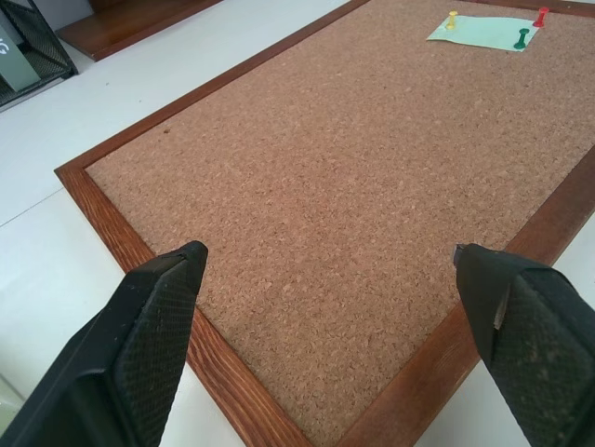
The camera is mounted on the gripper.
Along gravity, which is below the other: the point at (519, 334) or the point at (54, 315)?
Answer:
The point at (54, 315)
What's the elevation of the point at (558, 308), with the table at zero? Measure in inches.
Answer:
~3.5 inches
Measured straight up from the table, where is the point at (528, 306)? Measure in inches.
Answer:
~3.3 inches
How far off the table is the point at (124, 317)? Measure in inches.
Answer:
~4.0 inches
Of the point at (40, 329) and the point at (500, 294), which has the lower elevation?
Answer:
The point at (40, 329)
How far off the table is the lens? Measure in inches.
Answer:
~6.0 inches
